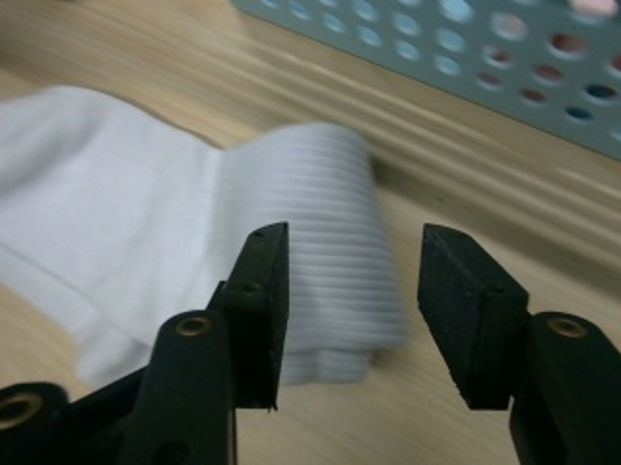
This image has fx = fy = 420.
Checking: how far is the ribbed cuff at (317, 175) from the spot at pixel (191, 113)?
Approximately 2.8 inches.

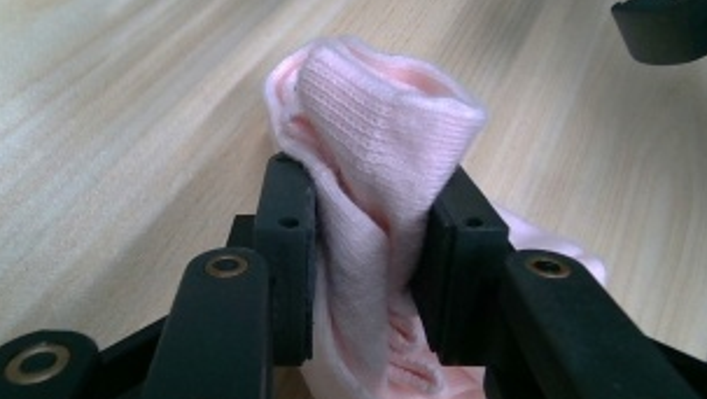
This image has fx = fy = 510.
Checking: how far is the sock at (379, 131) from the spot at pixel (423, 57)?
Approximately 3.2 inches.

